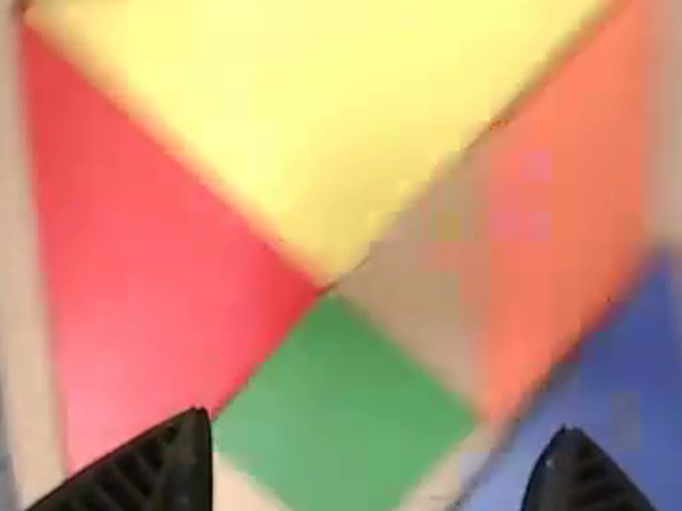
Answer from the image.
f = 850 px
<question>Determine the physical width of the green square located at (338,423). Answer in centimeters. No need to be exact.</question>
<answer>Something like 3 centimeters.</answer>
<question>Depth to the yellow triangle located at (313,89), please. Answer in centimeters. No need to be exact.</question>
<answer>Roughly 14 centimeters from the viewpoint.</answer>
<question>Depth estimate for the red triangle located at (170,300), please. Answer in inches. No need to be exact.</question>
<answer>6 inches.</answer>
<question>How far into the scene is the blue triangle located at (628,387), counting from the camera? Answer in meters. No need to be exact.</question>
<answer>Its depth is about 0.15 meters.</answer>
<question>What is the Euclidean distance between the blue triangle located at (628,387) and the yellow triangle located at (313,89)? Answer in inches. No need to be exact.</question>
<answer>Roughly 3 inches.</answer>
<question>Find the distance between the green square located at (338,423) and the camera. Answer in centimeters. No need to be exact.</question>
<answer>I'd say 15 centimeters.</answer>
